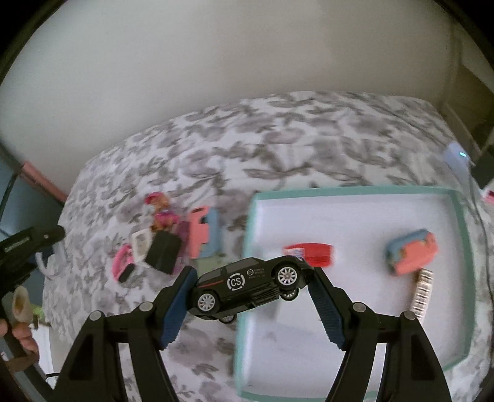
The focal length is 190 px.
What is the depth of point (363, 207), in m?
0.20
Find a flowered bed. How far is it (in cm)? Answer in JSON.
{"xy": [278, 136], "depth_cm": 29.3}
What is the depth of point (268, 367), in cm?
15.9
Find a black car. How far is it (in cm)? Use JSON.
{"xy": [247, 283], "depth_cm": 9.1}
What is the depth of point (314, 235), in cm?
20.9
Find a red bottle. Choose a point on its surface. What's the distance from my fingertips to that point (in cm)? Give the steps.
Where the fingertips would meet: at (251, 270), depth ≈ 12.9 cm
Red bottle: at (312, 254), depth ≈ 18.2 cm
Forward = object depth - fingertip depth = 18.2 - 12.9 = 5.3 cm
Right of the fingertips ≈ 6.1 cm
Down from the fingertips ≈ 0.0 cm
Straight-line distance = sqrt(forward^2 + right^2 + down^2) = sqrt(5.3^2 + 6.1^2 + 0.0^2) = 8.1 cm
